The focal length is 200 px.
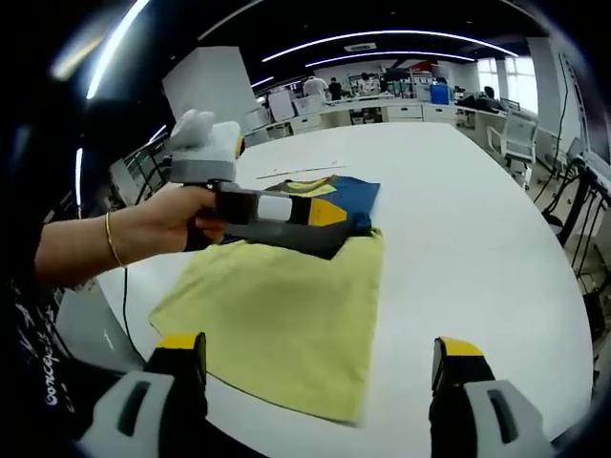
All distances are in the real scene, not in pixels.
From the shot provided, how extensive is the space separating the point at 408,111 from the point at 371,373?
2353mm

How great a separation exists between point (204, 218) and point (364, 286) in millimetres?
184

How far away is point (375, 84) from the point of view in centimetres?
406.3

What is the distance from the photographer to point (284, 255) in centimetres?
29.4

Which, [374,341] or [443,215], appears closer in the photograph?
[374,341]

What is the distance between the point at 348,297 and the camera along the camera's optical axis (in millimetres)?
215

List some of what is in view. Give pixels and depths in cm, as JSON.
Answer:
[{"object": "big white round table", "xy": [477, 219], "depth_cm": 24.2}, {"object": "garment", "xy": [286, 296], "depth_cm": 23.8}]

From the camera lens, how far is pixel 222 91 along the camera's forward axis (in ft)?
7.114

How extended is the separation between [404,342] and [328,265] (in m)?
0.134

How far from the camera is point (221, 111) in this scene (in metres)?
2.269

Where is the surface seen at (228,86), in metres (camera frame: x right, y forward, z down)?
(-1.361, 2.204, -2.470)

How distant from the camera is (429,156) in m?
0.449

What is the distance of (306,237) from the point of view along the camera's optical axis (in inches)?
12.18

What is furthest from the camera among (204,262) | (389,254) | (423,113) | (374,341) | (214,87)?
(214,87)

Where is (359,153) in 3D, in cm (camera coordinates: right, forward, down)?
(13.2, 55.7, -27.6)

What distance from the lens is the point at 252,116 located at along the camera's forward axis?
7.141 ft

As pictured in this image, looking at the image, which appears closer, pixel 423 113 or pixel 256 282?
pixel 256 282

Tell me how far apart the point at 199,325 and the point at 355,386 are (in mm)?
217
